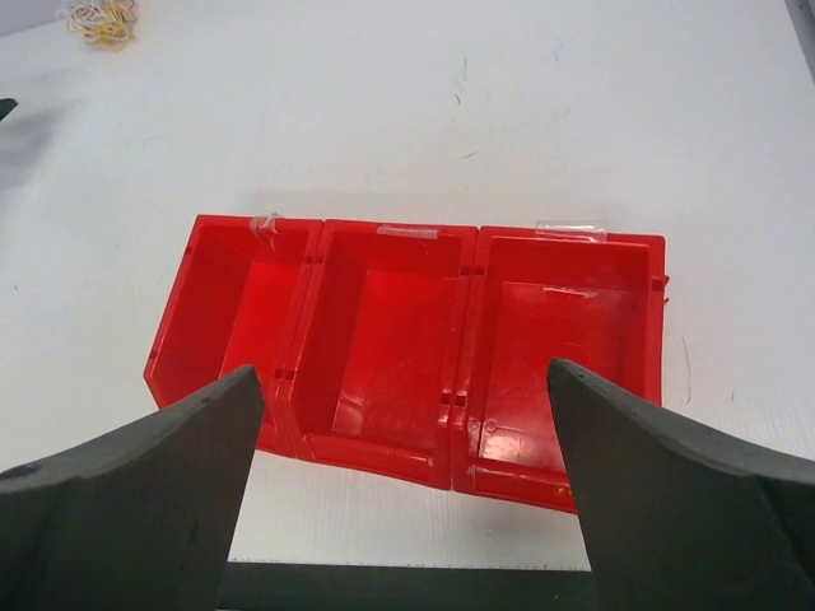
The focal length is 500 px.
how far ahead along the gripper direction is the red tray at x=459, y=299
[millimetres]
138
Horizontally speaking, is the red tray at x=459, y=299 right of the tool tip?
yep
